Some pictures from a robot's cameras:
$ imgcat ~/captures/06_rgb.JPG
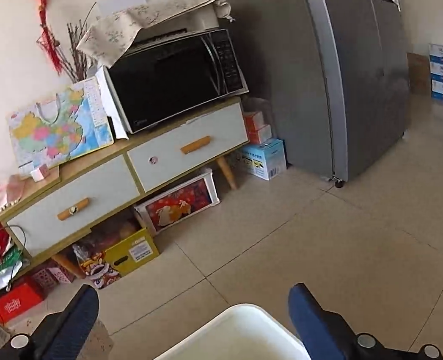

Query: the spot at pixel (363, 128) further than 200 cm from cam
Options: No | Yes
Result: No
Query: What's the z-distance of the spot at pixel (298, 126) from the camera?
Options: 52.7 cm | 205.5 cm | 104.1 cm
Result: 104.1 cm
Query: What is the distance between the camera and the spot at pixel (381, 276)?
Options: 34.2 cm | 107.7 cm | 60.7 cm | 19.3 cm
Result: 60.7 cm
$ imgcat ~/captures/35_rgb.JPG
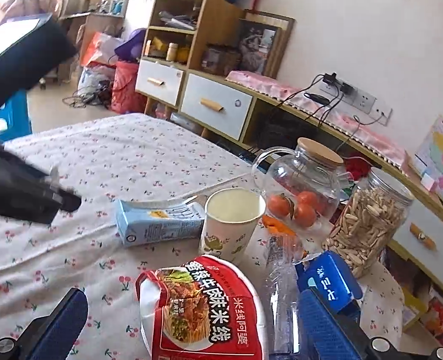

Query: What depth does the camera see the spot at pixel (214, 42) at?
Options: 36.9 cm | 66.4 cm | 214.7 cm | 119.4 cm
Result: 119.4 cm
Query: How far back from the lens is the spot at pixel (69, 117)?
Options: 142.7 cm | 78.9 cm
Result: 142.7 cm
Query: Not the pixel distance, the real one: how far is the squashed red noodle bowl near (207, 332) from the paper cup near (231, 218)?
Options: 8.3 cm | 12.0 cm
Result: 12.0 cm
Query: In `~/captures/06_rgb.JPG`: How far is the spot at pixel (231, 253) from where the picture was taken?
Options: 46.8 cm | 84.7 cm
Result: 84.7 cm
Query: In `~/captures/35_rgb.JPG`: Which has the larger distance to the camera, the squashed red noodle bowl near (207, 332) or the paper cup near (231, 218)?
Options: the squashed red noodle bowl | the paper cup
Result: the paper cup
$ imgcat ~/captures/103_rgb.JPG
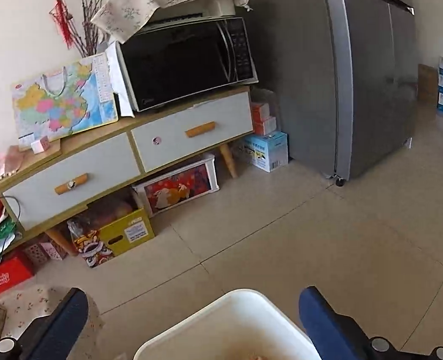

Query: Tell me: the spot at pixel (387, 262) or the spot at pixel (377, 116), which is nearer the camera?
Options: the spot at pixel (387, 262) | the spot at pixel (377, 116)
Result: the spot at pixel (387, 262)
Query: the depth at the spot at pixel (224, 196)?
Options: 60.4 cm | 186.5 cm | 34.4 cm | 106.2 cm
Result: 106.2 cm
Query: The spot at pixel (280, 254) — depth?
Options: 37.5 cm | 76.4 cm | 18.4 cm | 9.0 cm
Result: 76.4 cm
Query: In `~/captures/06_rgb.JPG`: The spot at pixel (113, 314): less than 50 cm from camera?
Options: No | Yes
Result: No
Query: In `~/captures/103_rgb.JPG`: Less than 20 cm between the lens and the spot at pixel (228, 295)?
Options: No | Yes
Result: No
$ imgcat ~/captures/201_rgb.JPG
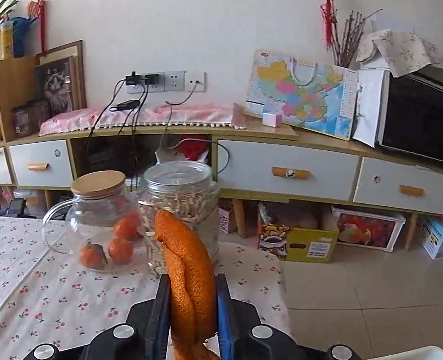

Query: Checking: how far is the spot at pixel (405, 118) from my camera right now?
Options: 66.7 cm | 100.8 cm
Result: 66.7 cm
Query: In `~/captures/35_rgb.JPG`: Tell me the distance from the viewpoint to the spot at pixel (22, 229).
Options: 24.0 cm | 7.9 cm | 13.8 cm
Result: 24.0 cm
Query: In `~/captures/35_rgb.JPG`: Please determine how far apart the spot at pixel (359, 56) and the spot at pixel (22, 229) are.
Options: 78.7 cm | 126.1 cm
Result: 126.1 cm
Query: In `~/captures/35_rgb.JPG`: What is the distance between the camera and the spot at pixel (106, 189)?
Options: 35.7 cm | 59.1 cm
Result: 35.7 cm
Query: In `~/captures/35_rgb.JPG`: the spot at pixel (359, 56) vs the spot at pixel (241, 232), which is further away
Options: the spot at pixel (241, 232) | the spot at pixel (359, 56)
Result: the spot at pixel (359, 56)
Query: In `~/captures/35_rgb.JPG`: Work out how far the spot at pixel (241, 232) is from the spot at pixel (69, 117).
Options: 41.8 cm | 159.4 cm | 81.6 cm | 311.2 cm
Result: 159.4 cm
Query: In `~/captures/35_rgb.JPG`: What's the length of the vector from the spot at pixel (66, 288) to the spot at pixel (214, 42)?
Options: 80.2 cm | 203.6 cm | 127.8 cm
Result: 127.8 cm
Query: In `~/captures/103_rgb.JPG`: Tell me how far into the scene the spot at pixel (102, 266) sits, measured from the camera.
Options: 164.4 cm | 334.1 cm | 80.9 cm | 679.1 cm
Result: 80.9 cm
